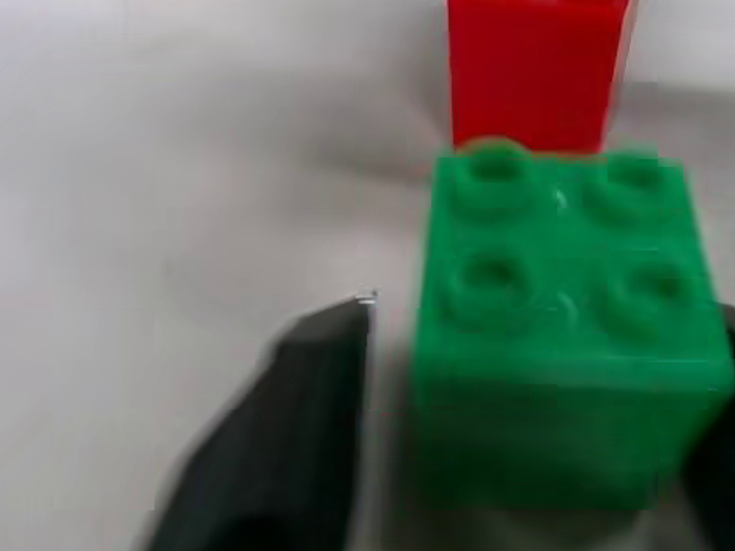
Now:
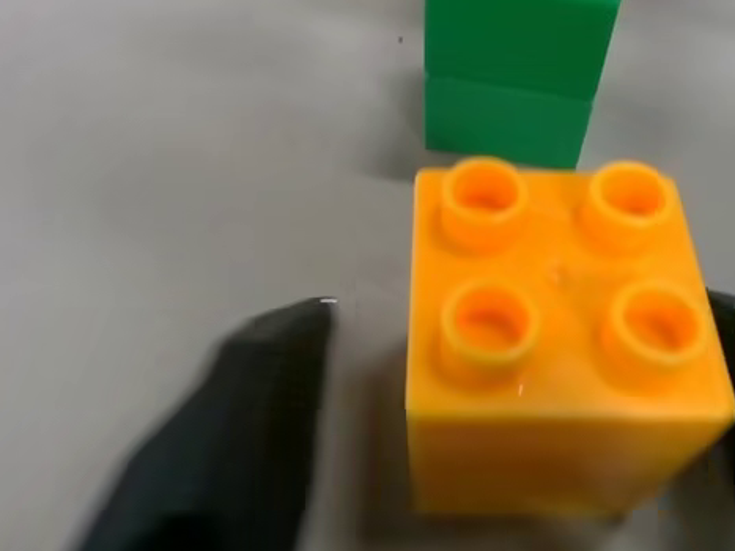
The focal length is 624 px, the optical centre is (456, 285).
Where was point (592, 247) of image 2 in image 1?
moved
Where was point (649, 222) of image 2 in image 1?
moved
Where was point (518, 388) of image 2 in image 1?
moved
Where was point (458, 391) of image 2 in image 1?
moved
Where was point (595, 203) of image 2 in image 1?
moved
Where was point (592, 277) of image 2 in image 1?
moved
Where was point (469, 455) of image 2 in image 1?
moved
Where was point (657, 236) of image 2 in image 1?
moved
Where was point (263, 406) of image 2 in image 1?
on the gripper
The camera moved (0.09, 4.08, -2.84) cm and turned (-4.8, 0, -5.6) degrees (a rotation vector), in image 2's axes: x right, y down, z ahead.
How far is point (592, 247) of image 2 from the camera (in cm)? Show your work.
Match in image 1: it moved, so can't triangulate
Estimated depth ≈ 7.8 cm
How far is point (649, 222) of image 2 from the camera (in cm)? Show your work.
Match in image 1: it moved, so can't triangulate
Estimated depth ≈ 7.6 cm
